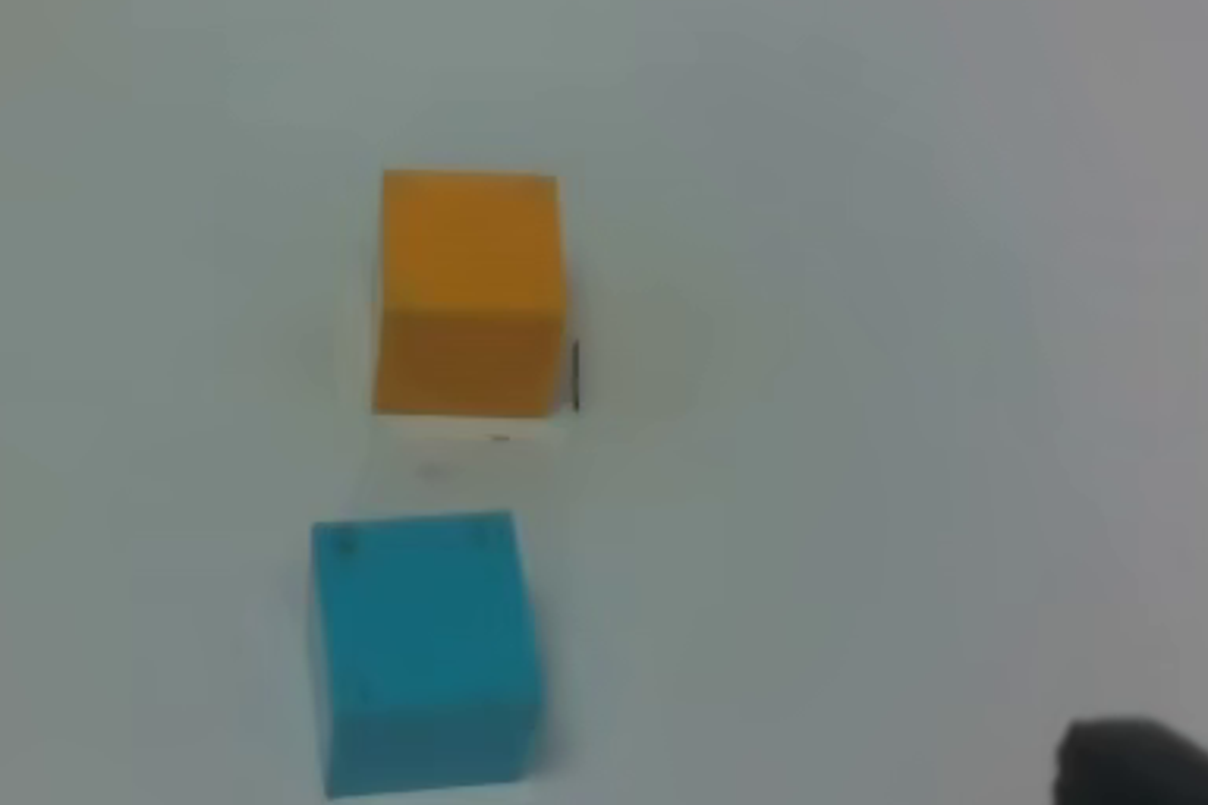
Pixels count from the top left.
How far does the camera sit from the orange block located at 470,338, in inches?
16.3 in
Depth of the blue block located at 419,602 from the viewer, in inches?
14.3 in
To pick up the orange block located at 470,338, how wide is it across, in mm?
40 mm
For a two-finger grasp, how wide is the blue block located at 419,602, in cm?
4.1 cm
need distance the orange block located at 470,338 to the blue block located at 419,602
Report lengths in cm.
7.3 cm
